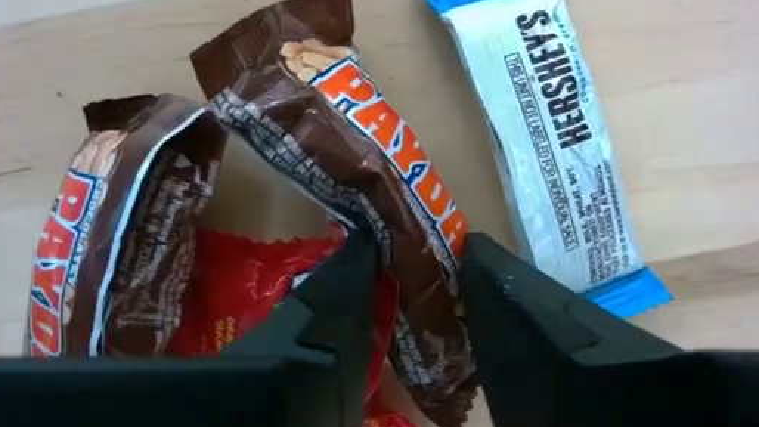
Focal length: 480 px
Is the red wrapper at (245, 302)'s pixel x-coordinate greater than half the image width?
no
Were the red wrapper at (245, 302) dragged directly toward the gripper, would it drift left or right in this view?
right
